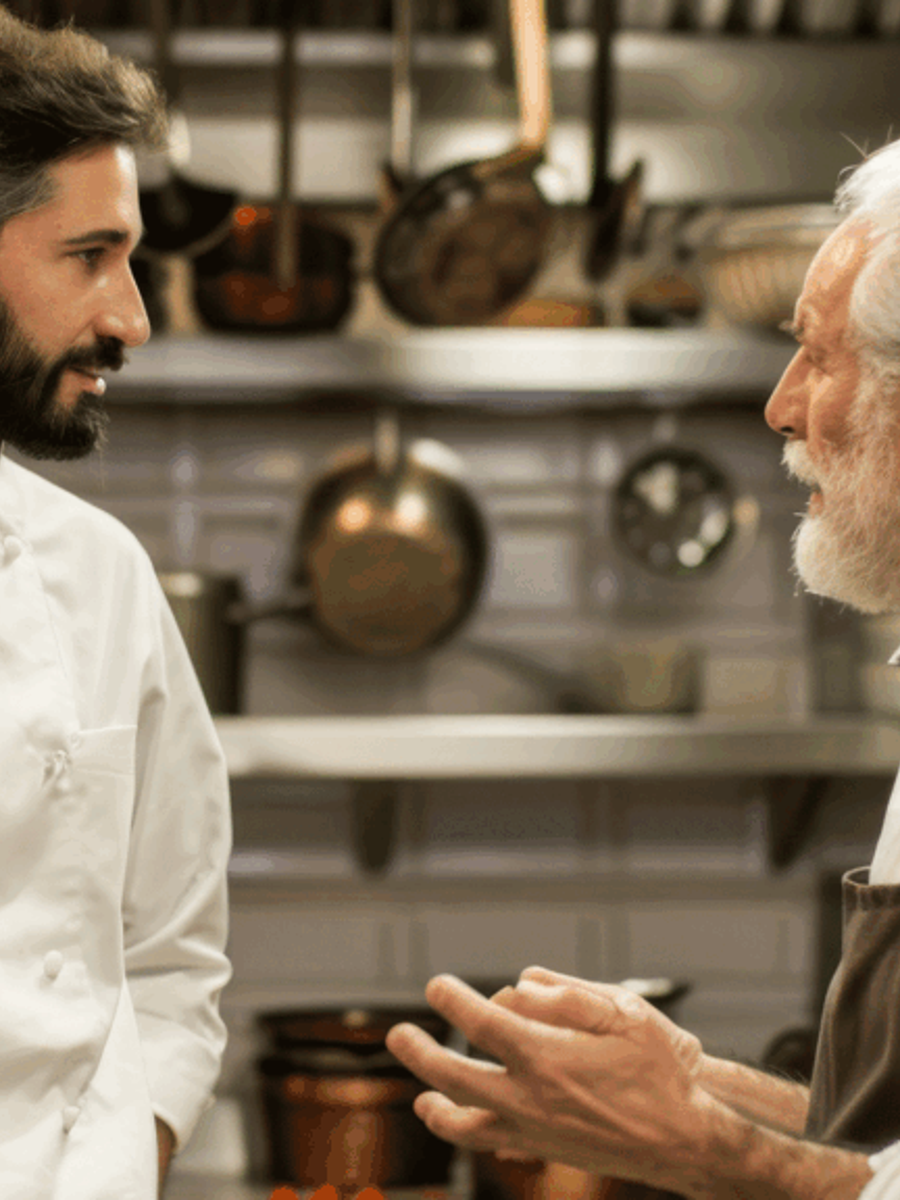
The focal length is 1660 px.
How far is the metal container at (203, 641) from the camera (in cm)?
248.6
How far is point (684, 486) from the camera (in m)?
2.822
